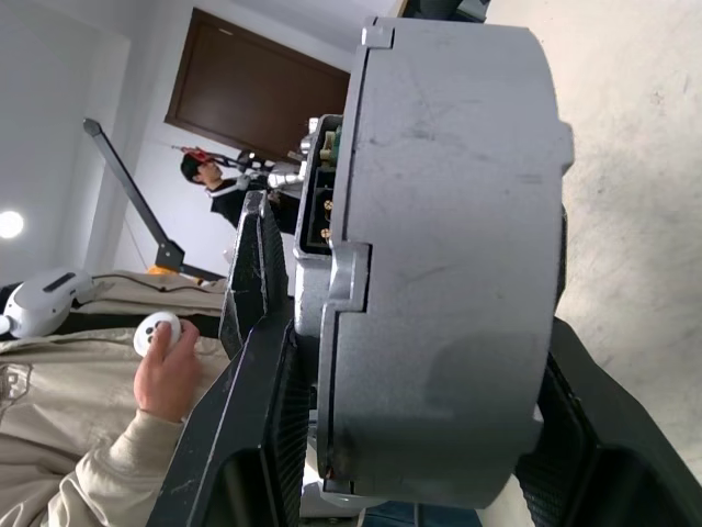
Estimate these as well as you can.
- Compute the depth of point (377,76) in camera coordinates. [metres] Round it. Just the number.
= 0.07
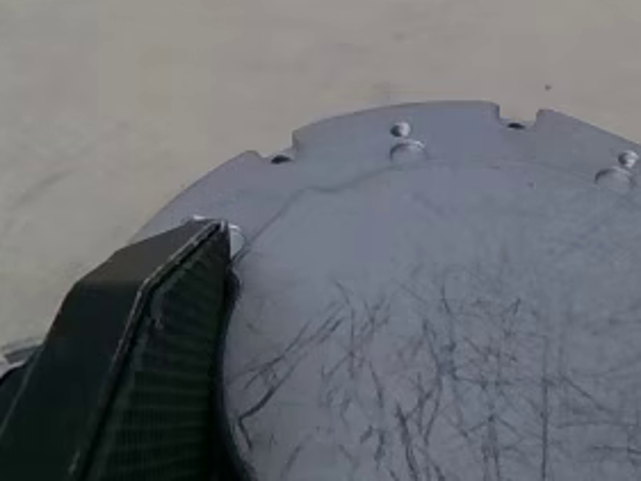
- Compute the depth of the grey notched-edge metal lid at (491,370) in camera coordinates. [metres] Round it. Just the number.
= 0.09
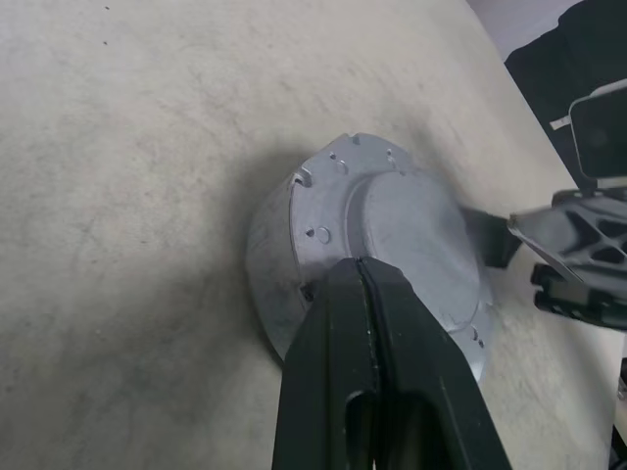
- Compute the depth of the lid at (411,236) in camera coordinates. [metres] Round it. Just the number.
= 0.13
